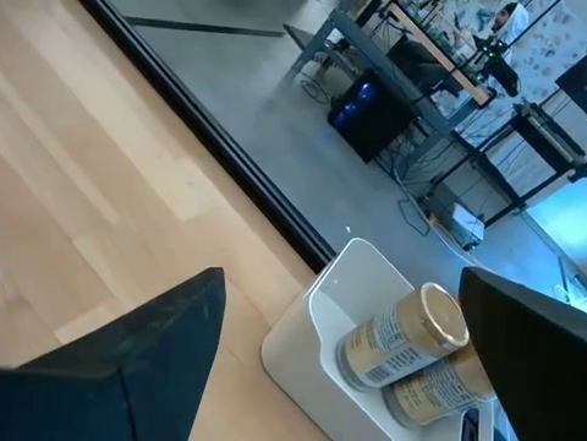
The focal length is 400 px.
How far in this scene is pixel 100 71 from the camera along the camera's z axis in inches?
17.02

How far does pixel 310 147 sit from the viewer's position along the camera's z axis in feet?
8.335

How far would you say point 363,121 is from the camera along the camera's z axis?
9.355 feet

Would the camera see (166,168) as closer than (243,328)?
No

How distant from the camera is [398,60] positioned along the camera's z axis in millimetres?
2720

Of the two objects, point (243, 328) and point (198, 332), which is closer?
point (198, 332)

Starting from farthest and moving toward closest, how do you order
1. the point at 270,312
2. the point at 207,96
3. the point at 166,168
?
the point at 207,96
the point at 166,168
the point at 270,312

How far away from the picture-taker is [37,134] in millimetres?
338

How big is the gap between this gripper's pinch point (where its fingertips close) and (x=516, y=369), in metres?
0.044

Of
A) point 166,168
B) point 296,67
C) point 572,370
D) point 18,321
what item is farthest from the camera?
point 296,67

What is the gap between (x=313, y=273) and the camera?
1.443ft

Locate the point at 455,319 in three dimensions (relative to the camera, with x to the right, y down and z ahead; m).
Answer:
(0.136, 0.082, 0.326)

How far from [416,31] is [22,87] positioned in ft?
7.979

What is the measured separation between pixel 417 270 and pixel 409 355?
2226 mm

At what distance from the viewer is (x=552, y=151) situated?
263.4 cm

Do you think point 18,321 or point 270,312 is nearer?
point 18,321

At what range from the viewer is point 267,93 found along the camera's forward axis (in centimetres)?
263.0

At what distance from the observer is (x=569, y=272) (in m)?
4.107

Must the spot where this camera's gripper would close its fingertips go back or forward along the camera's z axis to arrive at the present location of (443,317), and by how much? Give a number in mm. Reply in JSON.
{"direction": "forward", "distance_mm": 211}

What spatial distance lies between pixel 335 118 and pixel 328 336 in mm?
2696

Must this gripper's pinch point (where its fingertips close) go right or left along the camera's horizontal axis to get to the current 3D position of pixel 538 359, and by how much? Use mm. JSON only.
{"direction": "right", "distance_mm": 34}

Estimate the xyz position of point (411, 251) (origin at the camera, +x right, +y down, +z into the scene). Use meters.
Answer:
(0.760, 0.200, 2.525)

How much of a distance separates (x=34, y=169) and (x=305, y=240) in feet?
0.840

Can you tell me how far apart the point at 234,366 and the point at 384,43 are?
9.503 feet

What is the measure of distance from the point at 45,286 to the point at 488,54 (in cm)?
271.6

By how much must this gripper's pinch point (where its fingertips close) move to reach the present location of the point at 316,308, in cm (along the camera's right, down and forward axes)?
(0.8, 7.0, 29.2)

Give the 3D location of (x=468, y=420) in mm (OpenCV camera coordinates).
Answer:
(165, 188, 364)
